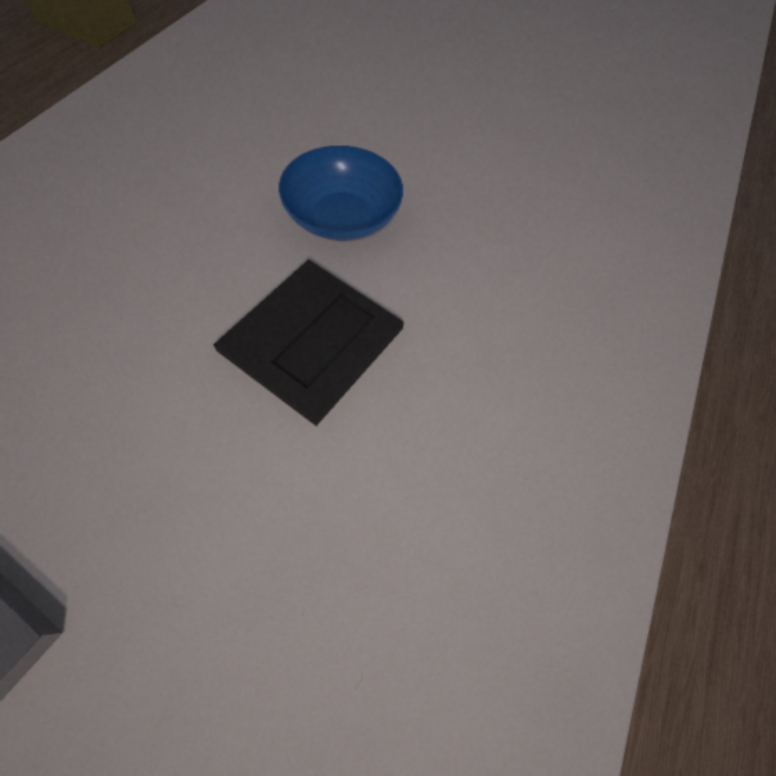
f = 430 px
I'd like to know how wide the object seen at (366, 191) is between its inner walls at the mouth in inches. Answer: 3.8
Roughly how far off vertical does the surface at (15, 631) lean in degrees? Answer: 90
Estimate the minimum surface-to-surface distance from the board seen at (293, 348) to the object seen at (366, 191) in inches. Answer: 0.8
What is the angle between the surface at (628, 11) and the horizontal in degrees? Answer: 0
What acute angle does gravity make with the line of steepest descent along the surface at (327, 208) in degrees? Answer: 90
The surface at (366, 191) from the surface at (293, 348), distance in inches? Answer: 6.7
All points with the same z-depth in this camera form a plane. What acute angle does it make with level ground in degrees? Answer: 26
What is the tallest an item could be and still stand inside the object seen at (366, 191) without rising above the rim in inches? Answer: 1.1
